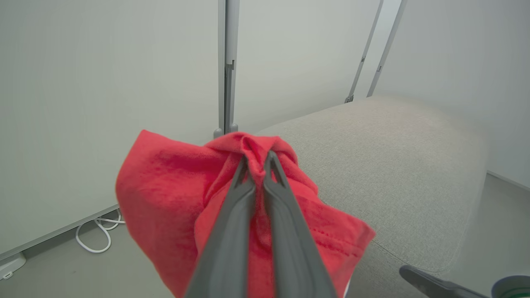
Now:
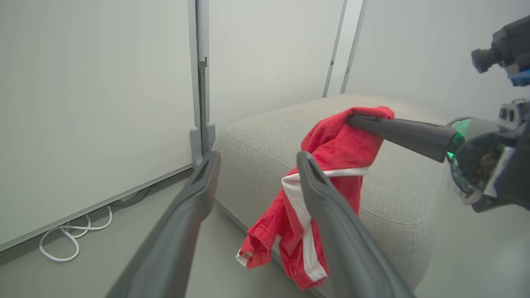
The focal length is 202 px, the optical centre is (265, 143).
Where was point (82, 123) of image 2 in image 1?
[115, 128]
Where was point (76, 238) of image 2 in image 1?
[108, 230]
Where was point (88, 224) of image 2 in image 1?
[119, 217]
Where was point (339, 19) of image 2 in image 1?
[375, 13]
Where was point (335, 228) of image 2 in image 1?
on the gripper
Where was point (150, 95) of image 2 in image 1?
[178, 100]
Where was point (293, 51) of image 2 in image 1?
[322, 50]
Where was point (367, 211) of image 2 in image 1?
[391, 253]
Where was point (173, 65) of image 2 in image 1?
[201, 69]
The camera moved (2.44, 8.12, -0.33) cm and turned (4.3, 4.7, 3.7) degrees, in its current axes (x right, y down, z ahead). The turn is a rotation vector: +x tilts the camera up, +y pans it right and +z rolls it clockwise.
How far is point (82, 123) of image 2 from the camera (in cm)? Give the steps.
In image 1: (115, 128)
Lens distortion: too large to triangulate
Estimated depth ≈ 52.1 cm
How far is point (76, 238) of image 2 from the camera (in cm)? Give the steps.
In image 1: (108, 230)
Lens distortion: too large to triangulate
Estimated depth ≈ 58.8 cm
